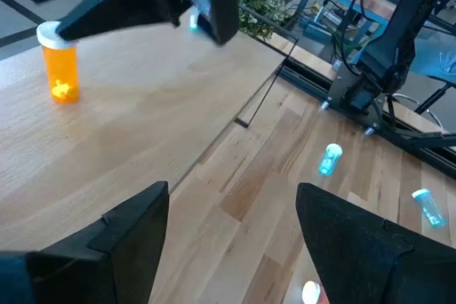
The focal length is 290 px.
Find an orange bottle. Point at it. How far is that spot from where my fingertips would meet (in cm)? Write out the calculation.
Where the fingertips would meet: at (239, 196), depth ≈ 11.0 cm
Orange bottle: at (60, 50), depth ≈ 21.3 cm
Forward = object depth - fingertip depth = 21.3 - 11.0 = 10.3 cm
Right of the fingertips ≈ -12.4 cm
Down from the fingertips ≈ -9.1 cm
Total distance = √(forward² + right² + down²) = √(10.3² + (-12.4)² + (-9.1)²) = 18.5 cm
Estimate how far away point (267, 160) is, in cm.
47.7
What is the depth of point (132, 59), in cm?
31.0
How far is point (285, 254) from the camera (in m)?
0.380
